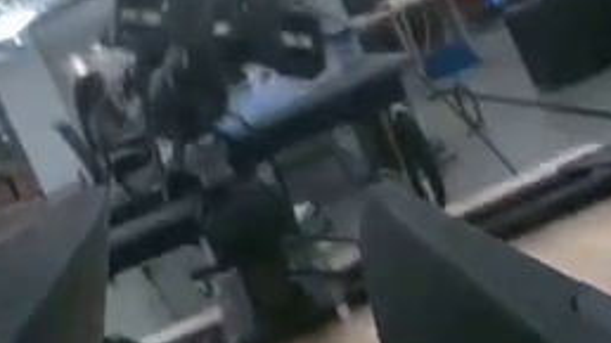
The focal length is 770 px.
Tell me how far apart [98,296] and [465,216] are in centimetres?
79.3

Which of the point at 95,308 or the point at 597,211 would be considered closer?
the point at 95,308

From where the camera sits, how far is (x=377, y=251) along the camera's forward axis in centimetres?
10.4

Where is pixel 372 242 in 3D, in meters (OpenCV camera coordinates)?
(0.008, 0.009, 0.106)

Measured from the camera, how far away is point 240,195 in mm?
749

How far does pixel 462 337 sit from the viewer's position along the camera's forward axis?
0.276 feet

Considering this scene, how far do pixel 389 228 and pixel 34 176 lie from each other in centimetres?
492.5

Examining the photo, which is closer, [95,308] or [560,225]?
[95,308]

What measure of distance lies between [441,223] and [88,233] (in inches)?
1.64

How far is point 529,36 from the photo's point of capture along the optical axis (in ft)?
16.101

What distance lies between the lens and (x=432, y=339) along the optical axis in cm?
9.1

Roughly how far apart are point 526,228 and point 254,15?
0.361 metres

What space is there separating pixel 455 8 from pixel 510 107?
704 mm

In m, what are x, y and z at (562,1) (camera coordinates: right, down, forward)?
(1.509, -1.035, 4.858)

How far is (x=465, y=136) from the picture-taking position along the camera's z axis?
4.782 metres

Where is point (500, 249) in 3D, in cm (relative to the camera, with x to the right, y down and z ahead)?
(2.1, 0.8, 9.1)

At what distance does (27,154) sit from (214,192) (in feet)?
14.082

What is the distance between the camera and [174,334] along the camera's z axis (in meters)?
0.903

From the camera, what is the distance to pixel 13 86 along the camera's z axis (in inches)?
182.99

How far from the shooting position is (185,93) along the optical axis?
0.640m
